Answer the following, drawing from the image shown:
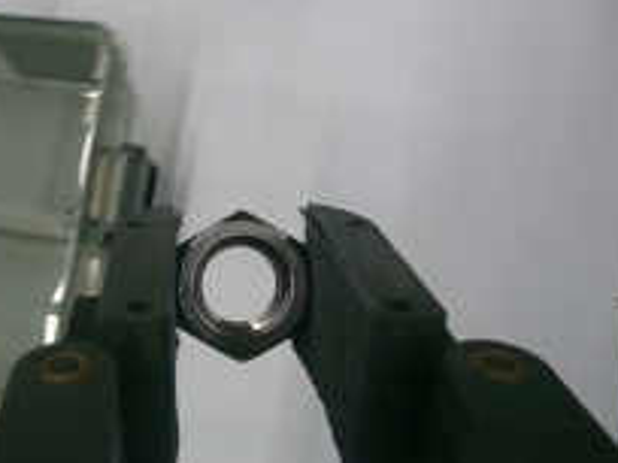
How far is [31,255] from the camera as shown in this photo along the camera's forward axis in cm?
18.5

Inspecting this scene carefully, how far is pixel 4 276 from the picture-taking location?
0.184m

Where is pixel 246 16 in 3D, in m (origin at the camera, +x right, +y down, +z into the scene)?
(-0.020, -0.067, 0.203)

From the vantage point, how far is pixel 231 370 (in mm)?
185

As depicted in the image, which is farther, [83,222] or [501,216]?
[501,216]

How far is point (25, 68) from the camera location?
181mm

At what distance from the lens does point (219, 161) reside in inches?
7.67

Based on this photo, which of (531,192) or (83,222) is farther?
(531,192)

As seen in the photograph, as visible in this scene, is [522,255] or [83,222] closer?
[83,222]

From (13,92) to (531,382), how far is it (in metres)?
0.176

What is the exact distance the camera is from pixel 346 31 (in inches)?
8.01

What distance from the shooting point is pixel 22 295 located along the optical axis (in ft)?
0.601

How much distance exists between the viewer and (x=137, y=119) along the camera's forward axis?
0.195 m

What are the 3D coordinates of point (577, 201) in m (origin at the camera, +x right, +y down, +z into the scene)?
(0.073, -0.009, 0.199)

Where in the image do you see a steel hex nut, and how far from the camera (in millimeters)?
(240, 285), 189 millimeters

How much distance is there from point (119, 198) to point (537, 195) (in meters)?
0.117

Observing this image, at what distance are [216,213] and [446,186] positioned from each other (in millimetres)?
66

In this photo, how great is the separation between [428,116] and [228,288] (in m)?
0.077
